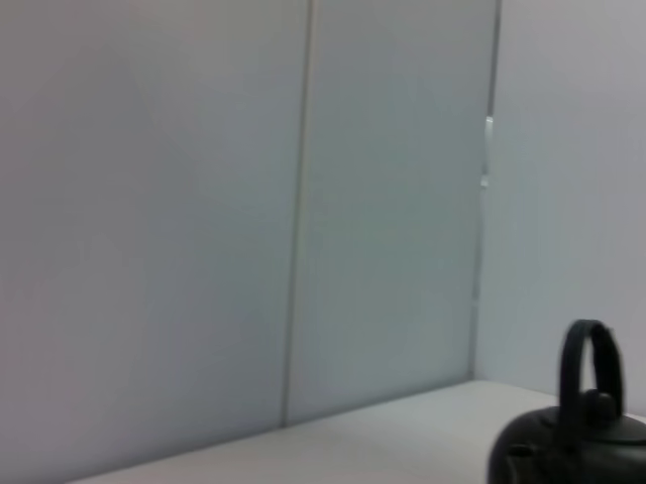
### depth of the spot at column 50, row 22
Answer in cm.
43.4

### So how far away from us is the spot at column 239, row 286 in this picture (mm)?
582

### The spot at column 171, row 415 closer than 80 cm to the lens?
Yes

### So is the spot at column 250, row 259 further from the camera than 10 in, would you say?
Yes

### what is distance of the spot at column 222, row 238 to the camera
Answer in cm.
56.2

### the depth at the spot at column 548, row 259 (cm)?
88.3

